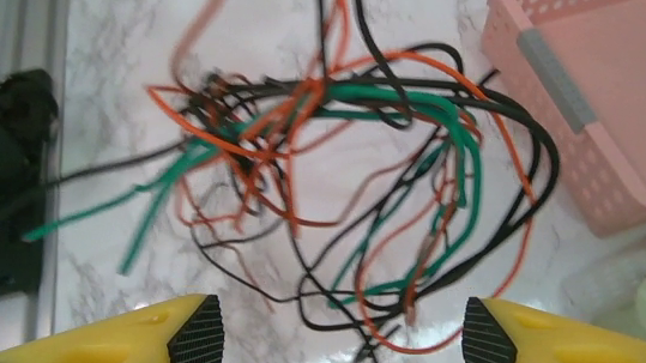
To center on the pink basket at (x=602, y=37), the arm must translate right.
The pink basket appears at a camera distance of 17 in.
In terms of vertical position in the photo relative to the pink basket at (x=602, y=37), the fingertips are further down.
